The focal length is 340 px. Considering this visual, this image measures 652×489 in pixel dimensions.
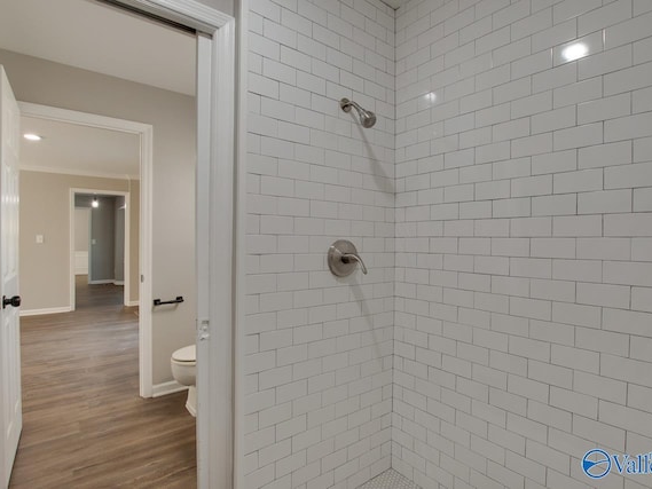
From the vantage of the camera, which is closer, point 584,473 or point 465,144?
point 584,473

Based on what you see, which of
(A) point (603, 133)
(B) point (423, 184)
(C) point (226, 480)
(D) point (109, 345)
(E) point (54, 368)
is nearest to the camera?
(A) point (603, 133)

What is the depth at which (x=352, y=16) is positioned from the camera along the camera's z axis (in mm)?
1558

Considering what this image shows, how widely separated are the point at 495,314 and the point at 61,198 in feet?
22.5

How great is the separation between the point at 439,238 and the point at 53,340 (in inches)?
192

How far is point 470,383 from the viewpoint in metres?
1.42

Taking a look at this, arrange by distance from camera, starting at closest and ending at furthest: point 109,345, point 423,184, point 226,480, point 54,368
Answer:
point 226,480
point 423,184
point 54,368
point 109,345

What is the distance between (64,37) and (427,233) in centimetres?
248

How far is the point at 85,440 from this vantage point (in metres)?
2.19

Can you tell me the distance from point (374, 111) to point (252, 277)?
39.2 inches

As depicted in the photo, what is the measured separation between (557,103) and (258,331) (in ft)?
4.43

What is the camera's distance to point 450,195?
149 cm

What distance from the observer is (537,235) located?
1218 millimetres

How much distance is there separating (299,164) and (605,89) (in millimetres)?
1055

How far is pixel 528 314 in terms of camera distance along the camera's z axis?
4.09 feet

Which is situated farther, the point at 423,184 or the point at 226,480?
the point at 423,184

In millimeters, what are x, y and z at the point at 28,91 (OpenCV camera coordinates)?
(-2029, -1046, 2301)

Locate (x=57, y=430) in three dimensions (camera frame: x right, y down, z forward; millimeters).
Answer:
(-1821, 1261, 2295)

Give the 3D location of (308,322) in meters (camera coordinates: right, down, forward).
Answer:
(-0.07, 0.33, 1.44)

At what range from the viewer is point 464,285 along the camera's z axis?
1.45 meters

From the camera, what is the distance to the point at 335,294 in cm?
152

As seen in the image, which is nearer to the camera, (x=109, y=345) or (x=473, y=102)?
(x=473, y=102)

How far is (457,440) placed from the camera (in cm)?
146
